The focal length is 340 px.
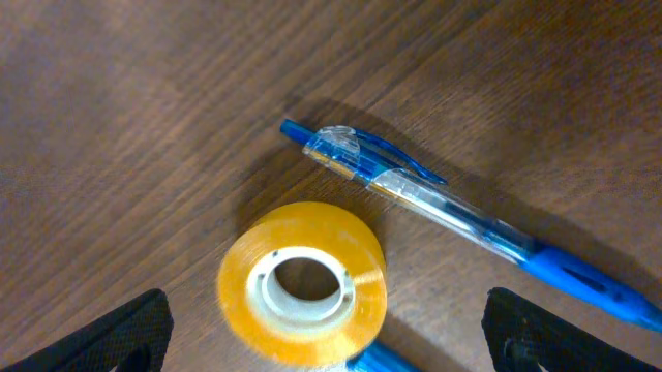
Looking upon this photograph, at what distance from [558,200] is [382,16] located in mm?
84

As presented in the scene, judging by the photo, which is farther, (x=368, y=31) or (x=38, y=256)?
(x=38, y=256)

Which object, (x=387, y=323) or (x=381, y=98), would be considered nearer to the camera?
(x=381, y=98)

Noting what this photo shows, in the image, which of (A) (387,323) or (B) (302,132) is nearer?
(B) (302,132)

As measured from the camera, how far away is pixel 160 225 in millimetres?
133

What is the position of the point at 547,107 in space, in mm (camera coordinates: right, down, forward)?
(68, -25, 105)

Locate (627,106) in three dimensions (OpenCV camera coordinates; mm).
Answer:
(91, -25, 102)

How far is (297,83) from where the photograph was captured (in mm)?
112

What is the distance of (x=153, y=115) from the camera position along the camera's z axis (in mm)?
121

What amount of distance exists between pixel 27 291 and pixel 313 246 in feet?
0.466

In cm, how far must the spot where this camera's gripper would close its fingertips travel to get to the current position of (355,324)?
2.0

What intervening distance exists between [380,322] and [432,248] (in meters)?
0.033

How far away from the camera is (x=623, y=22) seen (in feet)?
0.317

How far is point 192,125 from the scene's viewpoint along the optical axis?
12.1 centimetres

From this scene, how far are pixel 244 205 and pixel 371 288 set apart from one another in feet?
0.183

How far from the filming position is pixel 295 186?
12.2 centimetres

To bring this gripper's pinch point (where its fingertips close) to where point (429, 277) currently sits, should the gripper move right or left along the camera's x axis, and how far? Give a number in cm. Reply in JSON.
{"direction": "right", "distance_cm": 3.7}

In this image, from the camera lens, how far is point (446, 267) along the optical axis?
122 millimetres

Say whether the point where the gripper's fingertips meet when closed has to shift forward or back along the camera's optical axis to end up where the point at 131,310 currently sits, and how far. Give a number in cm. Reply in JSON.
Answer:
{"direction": "back", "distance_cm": 1.7}

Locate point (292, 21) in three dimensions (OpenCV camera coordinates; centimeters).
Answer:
(-1.3, -5.3, 10.8)

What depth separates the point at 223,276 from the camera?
0.363ft

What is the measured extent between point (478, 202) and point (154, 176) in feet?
0.390

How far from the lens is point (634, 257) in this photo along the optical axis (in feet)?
0.372

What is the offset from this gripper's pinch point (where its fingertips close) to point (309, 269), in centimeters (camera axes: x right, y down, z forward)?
(-0.7, -0.2, 3.3)
